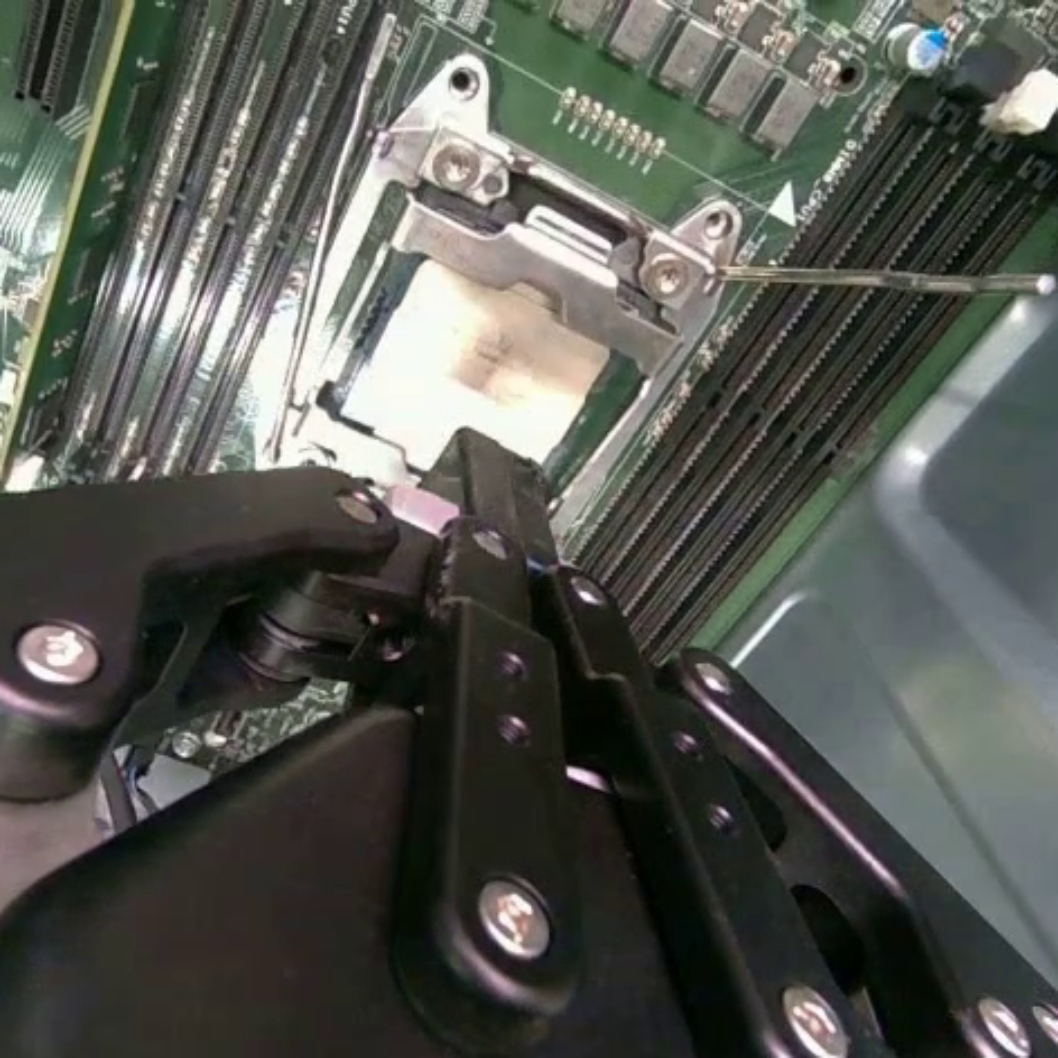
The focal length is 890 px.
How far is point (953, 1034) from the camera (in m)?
0.078
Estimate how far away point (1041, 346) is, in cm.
17.6
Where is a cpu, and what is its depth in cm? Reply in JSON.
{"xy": [469, 362], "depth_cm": 18.4}
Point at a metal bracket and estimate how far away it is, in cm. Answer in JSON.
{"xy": [570, 214], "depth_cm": 17.3}
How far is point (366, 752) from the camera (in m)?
0.081
